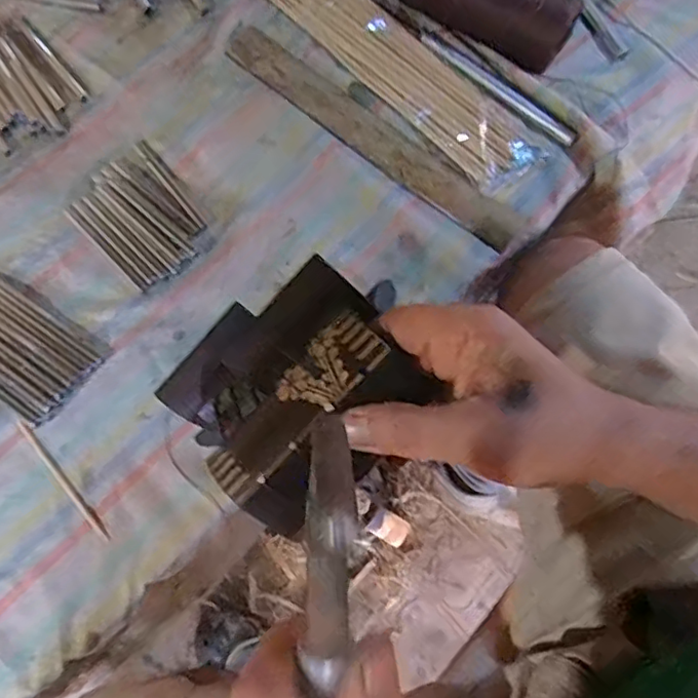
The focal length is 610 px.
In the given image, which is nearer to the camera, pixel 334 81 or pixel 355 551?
pixel 334 81

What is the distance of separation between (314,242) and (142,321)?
14.7 centimetres

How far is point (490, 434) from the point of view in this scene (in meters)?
0.258

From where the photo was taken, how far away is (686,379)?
409 mm

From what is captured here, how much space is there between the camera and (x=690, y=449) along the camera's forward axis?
0.265 meters

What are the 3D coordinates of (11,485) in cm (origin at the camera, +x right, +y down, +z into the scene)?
(-23.6, 9.5, 42.8)

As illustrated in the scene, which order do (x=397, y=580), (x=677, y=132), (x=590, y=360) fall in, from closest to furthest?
1. (x=590, y=360)
2. (x=677, y=132)
3. (x=397, y=580)

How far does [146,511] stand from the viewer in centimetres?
42.3

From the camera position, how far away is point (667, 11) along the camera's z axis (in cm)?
54.7

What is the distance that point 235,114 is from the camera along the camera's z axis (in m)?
0.526

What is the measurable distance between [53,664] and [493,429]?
1.077ft

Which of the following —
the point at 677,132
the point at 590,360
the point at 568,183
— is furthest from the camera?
the point at 677,132

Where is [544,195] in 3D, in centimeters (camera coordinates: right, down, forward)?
(16.3, -12.8, 51.1)

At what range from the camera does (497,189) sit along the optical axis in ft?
1.659

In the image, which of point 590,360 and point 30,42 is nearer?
point 590,360

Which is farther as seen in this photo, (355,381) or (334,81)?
(334,81)

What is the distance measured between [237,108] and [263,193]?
86 mm

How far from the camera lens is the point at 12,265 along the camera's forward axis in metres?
0.475

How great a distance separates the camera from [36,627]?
1.299ft

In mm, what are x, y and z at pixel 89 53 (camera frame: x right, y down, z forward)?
(-227, -258, 536)

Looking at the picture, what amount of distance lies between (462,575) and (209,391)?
694 millimetres

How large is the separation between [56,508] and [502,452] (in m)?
0.320

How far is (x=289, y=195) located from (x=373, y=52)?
152 millimetres
